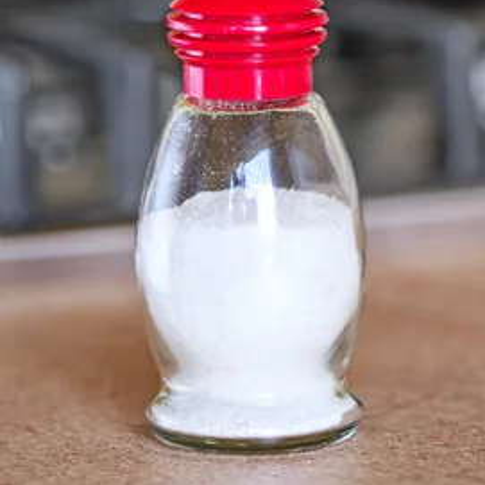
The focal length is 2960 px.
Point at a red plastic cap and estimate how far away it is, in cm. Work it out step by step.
Pixel: (247, 38)
Edge pixels: (169, 38), (324, 36)
Size in the image = √((324 - 169)² + (38 - 36)²) = 155 px
Real size ≈ 3.3 cm
Distance from the camera = focal length × real size / size in the image = 2960 × 3.3 / 155 = 63.0 cm
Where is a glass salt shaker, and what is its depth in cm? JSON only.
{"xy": [251, 231], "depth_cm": 62.6}
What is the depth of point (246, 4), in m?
0.620
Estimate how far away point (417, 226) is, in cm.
87.5
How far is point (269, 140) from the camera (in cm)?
63.1
